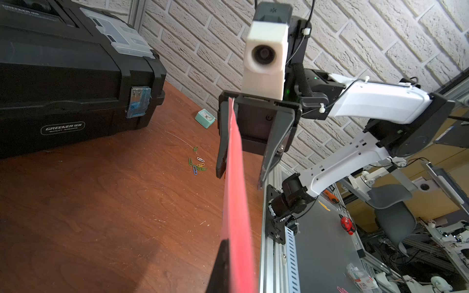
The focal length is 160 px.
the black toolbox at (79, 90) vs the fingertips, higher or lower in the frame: higher
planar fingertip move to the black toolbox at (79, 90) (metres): 0.245 to the left; 0.050 up
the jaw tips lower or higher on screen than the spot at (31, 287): higher
